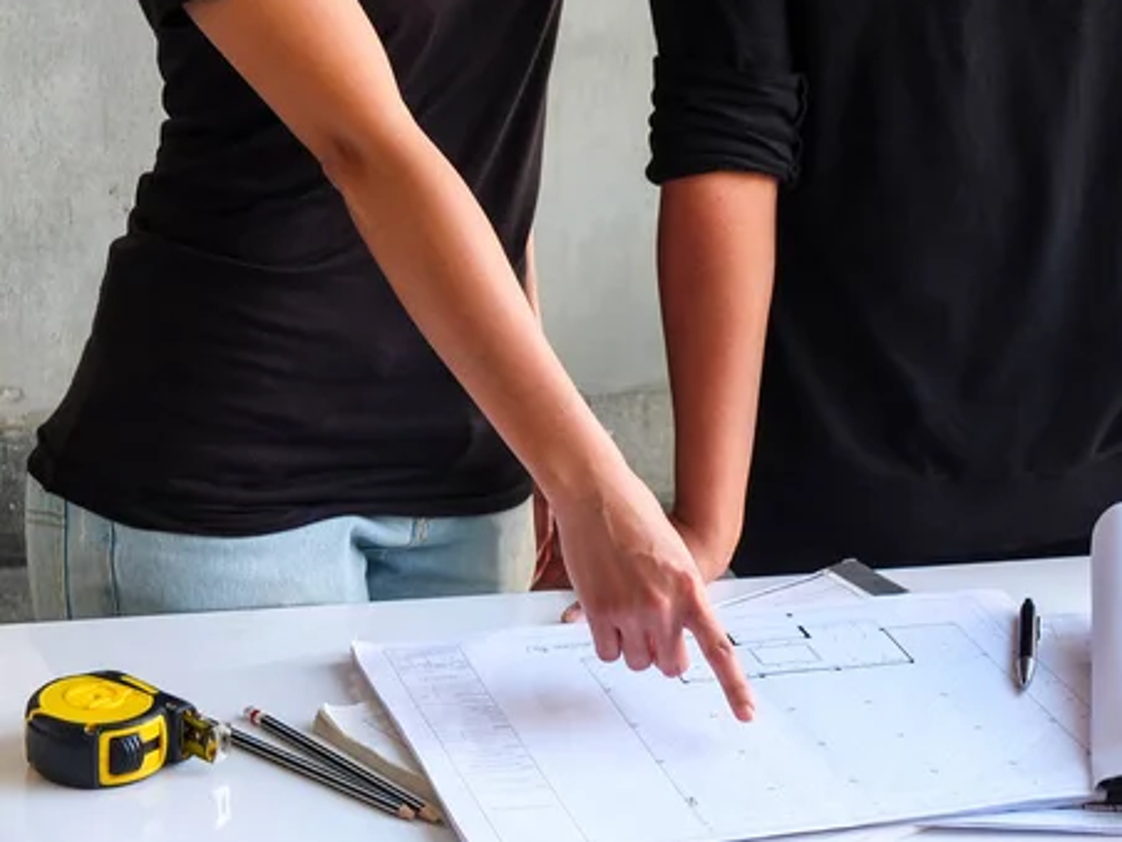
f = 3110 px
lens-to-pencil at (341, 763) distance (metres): 1.98
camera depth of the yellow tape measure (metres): 1.94
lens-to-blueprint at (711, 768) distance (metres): 1.97
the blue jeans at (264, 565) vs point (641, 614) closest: point (641, 614)
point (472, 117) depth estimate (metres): 2.30
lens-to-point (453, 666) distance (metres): 2.10
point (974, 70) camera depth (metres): 2.28
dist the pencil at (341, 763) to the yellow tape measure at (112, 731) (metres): 0.14
